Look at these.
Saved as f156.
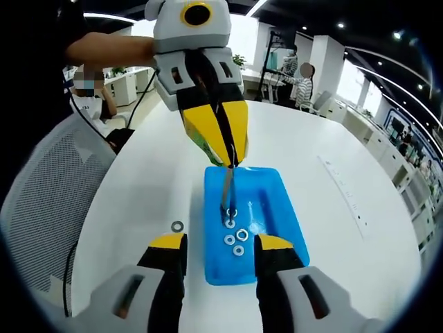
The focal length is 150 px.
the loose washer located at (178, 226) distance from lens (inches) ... 8.0
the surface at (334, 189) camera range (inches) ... 11.5
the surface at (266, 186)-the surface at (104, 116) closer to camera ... surface at (266, 186)
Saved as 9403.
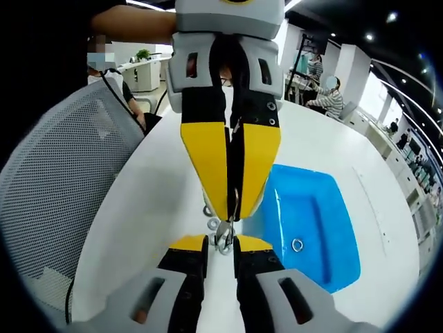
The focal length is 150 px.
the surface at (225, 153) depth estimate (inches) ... 2.6
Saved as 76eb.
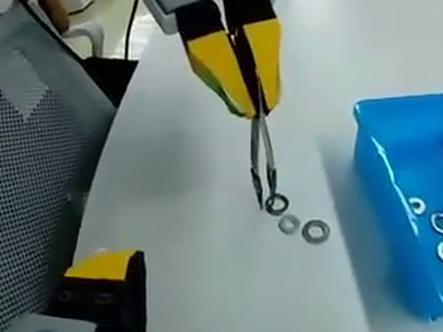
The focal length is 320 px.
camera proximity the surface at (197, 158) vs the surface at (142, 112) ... surface at (197, 158)
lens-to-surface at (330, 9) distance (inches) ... 18.5
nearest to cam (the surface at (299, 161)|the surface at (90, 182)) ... surface at (299, 161)
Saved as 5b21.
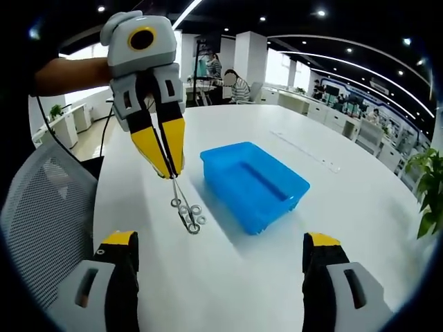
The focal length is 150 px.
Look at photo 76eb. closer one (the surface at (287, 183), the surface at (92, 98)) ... surface at (287, 183)
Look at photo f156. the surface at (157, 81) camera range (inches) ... 4.0
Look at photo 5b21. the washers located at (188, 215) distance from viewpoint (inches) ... 8.3
